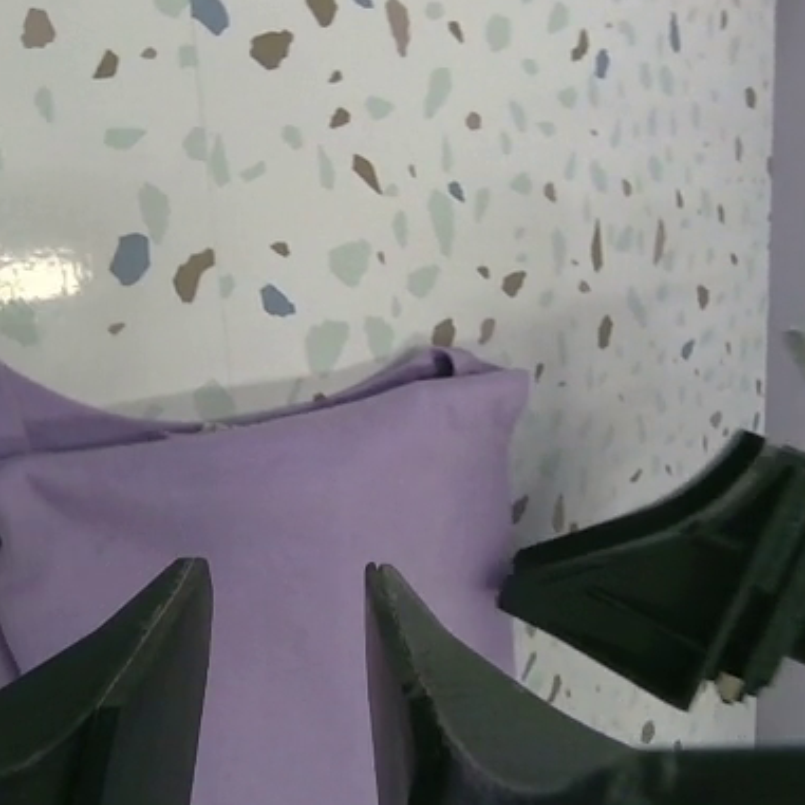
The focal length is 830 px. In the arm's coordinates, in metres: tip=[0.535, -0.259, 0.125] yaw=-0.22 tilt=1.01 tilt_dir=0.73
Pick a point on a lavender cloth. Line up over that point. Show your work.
Lavender cloth: pixel (51, 503)
Where the gripper would land: (59, 511)
Error right in the image ~ -0.001 m
Error up in the image ~ 0.002 m
Image right, in the arm's axes = (cos(yaw), sin(yaw)) = (cos(-0.22), sin(-0.22)) = (0.976, -0.218)
Image up, in the arm's axes = (-sin(yaw), cos(yaw)) = (0.218, 0.976)
Move = error right * image right + error up * image up = -0.001 * (0.976, -0.218) + 0.002 * (0.218, 0.976) = (-0.001, 0.002) m
New position = tip + move = (0.535, -0.259) + (-0.001, 0.002) = (0.534, -0.257) m
Length of the move = sqrt((-0.001)**2 + 0.002**2) = 0.002 m
Lined up before the move (within 0.02 m)? 0.002 < 0.02, so yes
